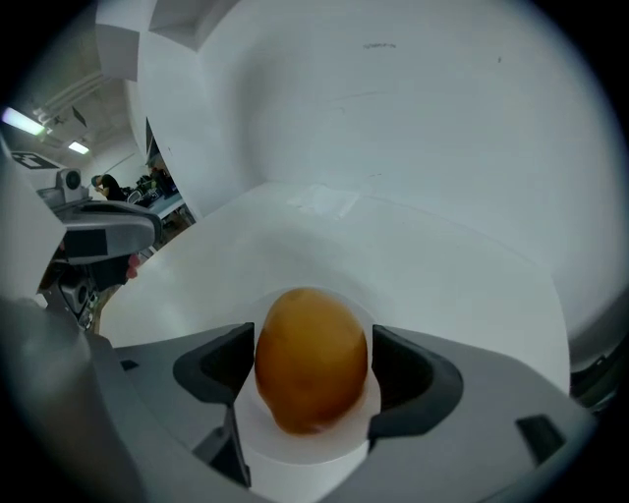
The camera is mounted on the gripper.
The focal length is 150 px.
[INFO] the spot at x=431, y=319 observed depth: 12.5 cm
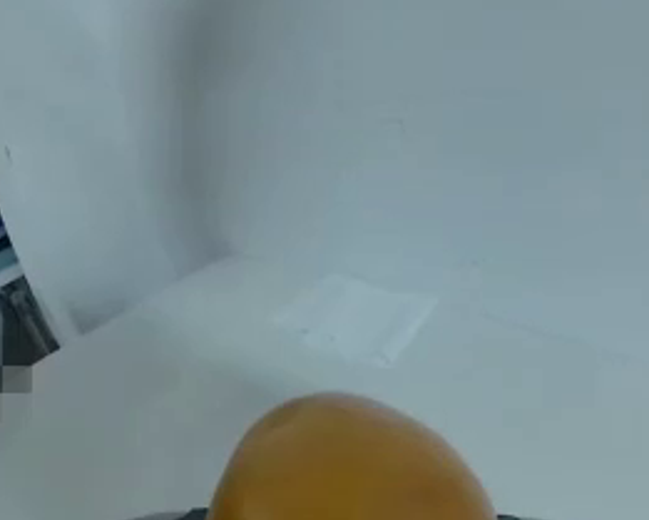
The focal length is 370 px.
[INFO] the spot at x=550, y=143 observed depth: 24.8 cm
